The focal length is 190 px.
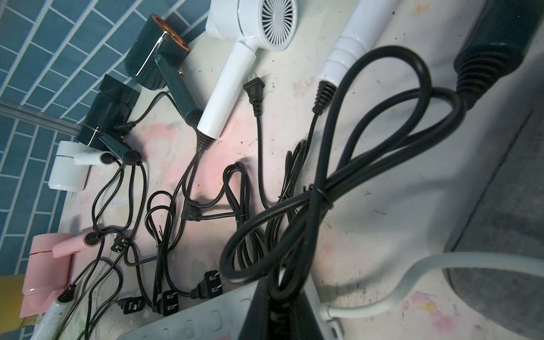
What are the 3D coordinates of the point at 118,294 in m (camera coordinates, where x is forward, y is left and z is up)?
(0.339, 0.276, -0.199)

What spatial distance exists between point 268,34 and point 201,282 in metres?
0.306

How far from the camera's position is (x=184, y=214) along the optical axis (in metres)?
0.270

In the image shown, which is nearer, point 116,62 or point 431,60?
point 431,60

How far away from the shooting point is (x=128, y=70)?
365 millimetres

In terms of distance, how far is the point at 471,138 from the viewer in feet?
0.478

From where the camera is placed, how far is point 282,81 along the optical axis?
0.254m

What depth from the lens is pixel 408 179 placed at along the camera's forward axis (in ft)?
0.527

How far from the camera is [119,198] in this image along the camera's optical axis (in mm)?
420

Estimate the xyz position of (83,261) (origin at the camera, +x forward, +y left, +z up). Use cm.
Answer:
(43.4, 43.4, -18.5)

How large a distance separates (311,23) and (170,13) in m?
0.311

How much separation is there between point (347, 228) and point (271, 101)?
0.573ft

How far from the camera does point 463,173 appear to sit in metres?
0.144

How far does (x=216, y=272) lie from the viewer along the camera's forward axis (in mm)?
233

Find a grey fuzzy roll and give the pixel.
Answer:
(500, 235)

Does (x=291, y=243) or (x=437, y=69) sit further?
(x=437, y=69)

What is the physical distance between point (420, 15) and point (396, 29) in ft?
0.068

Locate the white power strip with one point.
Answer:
(191, 318)

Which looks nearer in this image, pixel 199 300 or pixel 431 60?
pixel 431 60
